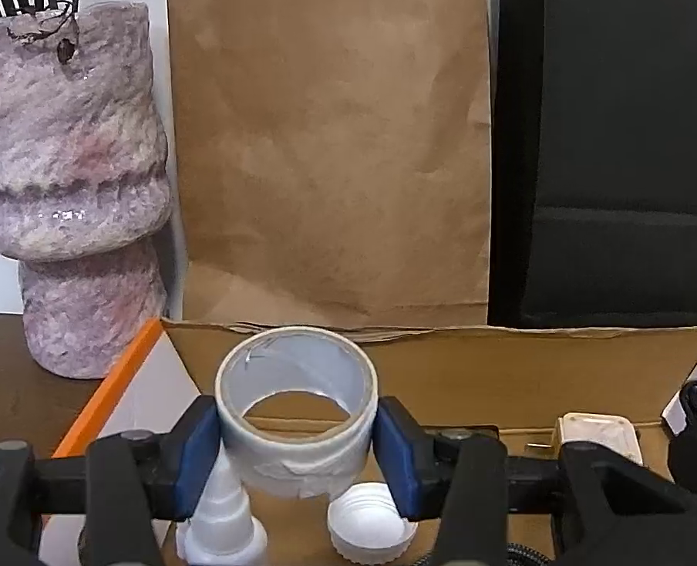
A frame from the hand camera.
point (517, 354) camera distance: 0.304 m.
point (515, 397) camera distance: 0.316 m.
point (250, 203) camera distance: 0.364 m.
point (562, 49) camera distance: 0.274 m.
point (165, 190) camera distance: 0.361 m.
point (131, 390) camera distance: 0.251 m.
